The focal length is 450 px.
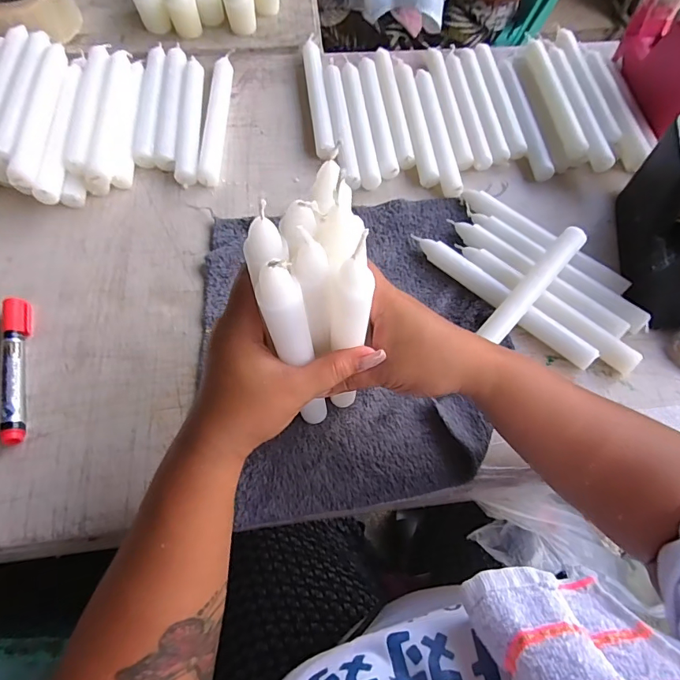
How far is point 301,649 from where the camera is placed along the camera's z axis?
413 millimetres

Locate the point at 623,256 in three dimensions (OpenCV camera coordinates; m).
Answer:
(0.298, -0.086, 0.458)

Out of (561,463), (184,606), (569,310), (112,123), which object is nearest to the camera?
(184,606)

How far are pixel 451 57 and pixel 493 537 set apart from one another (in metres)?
0.600

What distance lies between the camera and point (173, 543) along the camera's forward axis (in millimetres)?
257

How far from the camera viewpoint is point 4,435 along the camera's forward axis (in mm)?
370

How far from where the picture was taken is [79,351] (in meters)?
0.424

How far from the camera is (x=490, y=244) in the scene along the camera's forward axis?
0.454 m

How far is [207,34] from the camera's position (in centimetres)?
65.7

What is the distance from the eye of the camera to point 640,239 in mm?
429

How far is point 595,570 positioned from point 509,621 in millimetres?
278

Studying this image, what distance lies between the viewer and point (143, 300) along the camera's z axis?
452mm

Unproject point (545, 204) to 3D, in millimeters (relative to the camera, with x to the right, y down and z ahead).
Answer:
(235, -153, 508)

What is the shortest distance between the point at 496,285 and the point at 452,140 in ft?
0.689

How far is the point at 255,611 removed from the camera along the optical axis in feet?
1.445

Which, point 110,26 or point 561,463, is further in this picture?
point 110,26

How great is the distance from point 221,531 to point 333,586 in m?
0.243

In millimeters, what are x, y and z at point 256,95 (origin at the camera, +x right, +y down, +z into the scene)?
(-101, -303, 598)

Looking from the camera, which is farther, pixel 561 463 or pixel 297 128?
pixel 297 128

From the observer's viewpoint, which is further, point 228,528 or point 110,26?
point 110,26

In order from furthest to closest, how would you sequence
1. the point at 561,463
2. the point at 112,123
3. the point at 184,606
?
the point at 112,123 > the point at 561,463 > the point at 184,606

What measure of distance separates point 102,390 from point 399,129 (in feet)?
1.389

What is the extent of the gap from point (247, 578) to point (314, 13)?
75.1 cm
